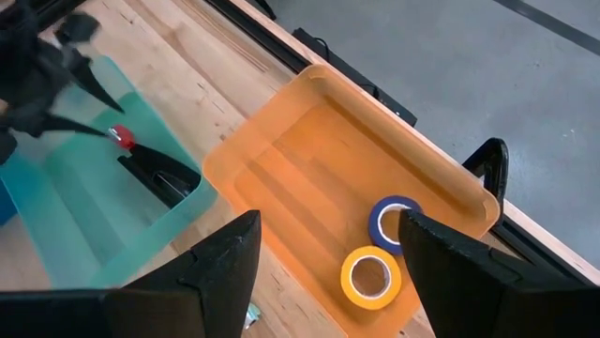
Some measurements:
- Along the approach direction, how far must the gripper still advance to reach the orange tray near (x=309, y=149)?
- 11.0 in
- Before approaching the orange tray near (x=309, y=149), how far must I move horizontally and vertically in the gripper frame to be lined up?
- left 0.2 in and down 2.3 in
